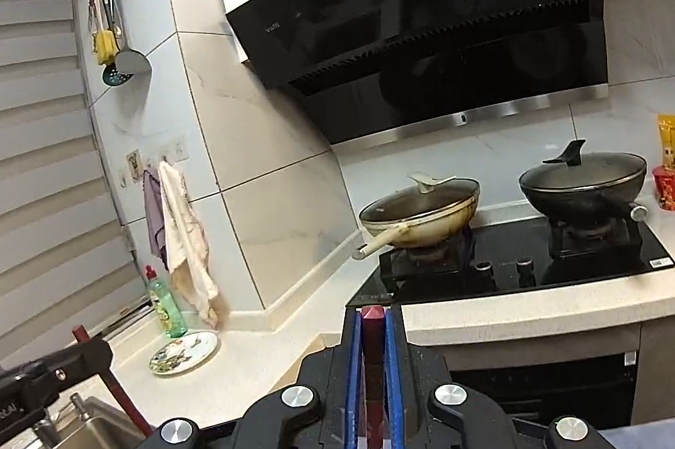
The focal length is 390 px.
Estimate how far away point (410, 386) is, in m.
0.085
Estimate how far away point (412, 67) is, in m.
1.001
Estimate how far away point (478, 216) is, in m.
1.220
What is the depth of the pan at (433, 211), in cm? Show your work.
True size: about 29.6 cm
Edge pixels: (360, 221), (479, 199)
Size in the image = sqrt((479 - 360)^2 + (221 - 199)^2) = 121 px
Depth = focal length * true size / size in the image = 390 * 29.6 / 121 = 95.4 cm
